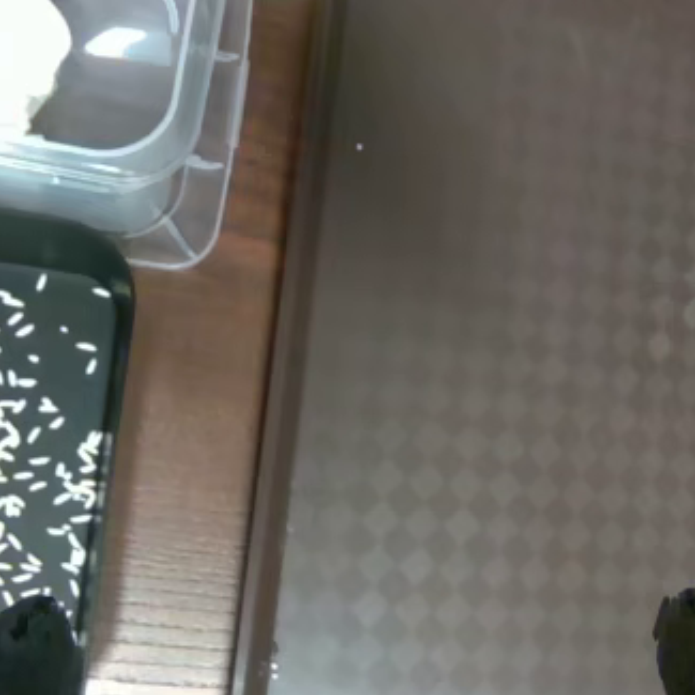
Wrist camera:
1. Is the brown tray seen at (580, 426) to your left, gripper-wise? Yes or no?
No
2. If I want the fingers aimed exactly at the black tray seen at (9, 246), how do I shift them without going forward?
Move 5.0 inches left and 0.3 inches up to align with the black tray seen at (9, 246).
